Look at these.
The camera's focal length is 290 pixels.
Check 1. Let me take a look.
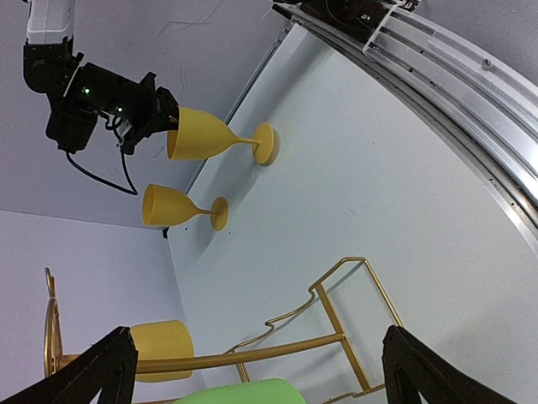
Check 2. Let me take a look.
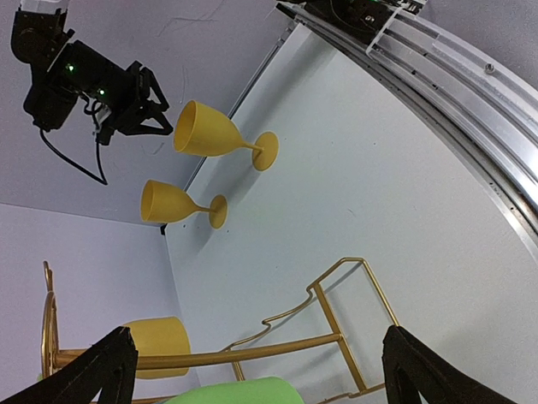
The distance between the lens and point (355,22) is 38 cm.
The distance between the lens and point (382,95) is 36 cm.
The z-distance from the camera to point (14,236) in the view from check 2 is 57 cm.
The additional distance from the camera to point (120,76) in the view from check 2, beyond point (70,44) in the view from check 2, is 7 cm.
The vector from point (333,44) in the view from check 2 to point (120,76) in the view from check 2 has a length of 34 cm.
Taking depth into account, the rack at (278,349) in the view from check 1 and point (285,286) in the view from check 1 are 21 cm apart.
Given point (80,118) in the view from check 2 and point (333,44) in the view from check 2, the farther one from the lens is point (80,118) in the view from check 2.
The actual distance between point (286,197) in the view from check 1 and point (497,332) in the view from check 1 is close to 36 cm.
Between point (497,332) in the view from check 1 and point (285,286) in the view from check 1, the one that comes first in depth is point (497,332) in the view from check 1.
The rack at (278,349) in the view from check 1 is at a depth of 24 cm.
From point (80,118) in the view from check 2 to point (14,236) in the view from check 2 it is 38 cm.
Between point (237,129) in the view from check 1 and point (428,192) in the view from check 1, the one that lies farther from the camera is point (237,129) in the view from check 1.
